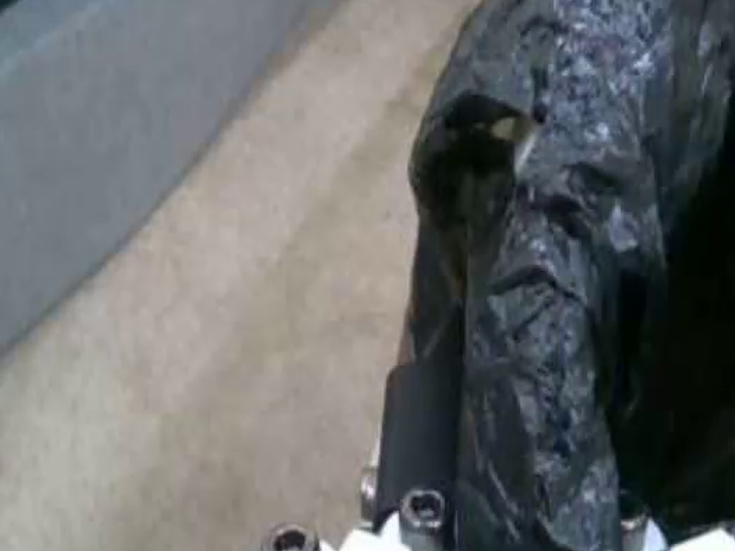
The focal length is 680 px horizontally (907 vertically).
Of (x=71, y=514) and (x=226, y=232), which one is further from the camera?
(x=226, y=232)

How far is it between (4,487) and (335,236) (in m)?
0.319

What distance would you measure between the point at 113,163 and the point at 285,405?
214mm

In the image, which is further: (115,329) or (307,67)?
(307,67)

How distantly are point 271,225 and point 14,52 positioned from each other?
24.6 centimetres

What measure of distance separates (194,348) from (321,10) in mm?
421

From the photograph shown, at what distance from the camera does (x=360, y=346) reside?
60.4cm

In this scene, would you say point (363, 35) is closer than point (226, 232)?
No

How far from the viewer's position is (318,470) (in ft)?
1.756

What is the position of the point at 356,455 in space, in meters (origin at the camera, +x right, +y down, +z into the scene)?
(-0.008, 0.109, 0.546)

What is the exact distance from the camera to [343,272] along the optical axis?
2.134 ft

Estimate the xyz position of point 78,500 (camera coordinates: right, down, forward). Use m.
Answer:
(-0.211, 0.125, 0.512)

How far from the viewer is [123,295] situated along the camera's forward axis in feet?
2.023

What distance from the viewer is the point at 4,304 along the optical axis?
0.557 metres

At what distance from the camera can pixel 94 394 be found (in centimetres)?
56.2

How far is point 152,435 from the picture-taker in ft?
1.787

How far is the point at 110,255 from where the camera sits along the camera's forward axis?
0.635 metres

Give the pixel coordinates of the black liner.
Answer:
(546, 290)
